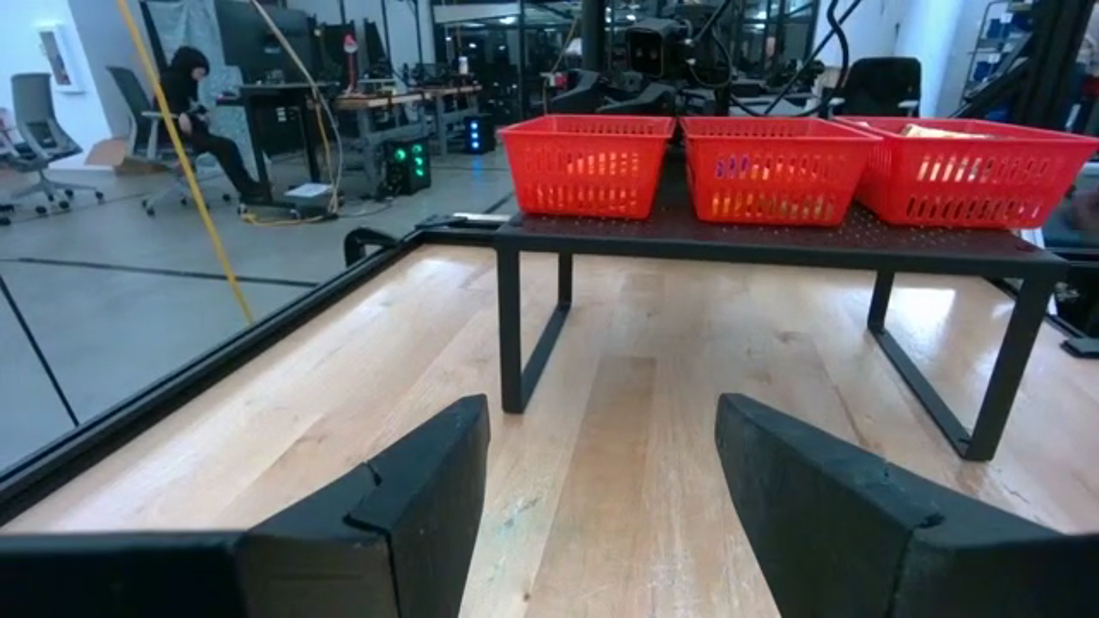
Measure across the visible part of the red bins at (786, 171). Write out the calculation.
Physical span ≈ 10.2 cm
Edge pixels: (689, 171), (861, 171)
Span in pixels = 861 - 689 = 172 px
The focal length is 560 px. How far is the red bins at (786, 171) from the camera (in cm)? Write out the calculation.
Depth = focal length × physical span / span in pixels = 560 × 10.2 / 172 = 33.2 cm
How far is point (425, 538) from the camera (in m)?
0.069
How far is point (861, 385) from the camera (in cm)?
43.9
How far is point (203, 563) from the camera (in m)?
0.035
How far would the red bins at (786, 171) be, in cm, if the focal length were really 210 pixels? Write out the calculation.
Depth = focal length × physical span / span in pixels = 210 × 10.2 / 172 = 12.5 cm
